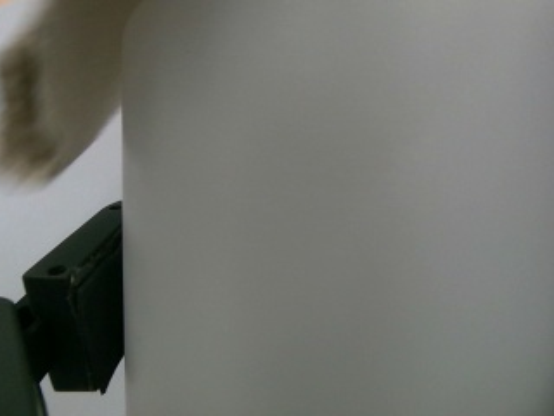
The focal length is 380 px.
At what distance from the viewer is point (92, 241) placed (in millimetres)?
76

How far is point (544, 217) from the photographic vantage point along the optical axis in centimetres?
6.0

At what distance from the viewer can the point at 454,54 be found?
0.054 metres

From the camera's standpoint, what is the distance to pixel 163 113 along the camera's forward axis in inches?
2.41

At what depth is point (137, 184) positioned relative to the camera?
6.7 cm

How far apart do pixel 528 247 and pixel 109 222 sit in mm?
81

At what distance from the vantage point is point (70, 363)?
71 millimetres

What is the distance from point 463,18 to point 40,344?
0.285 feet

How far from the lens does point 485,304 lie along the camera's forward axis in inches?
2.29

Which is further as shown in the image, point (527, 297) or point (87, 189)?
point (87, 189)

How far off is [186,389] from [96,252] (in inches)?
1.22

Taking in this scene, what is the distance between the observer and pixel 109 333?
0.251ft

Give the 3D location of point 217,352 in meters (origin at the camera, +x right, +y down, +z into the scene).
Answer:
(-0.010, 0.024, 0.062)

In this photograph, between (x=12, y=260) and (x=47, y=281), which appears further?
(x=12, y=260)

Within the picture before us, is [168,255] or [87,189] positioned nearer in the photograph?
[168,255]

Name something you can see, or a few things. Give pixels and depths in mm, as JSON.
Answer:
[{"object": "white plastic bottle", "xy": [350, 215], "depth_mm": 57}]

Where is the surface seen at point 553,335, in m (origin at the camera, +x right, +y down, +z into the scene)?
(0.048, 0.022, 0.064)

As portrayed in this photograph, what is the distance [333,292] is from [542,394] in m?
0.042
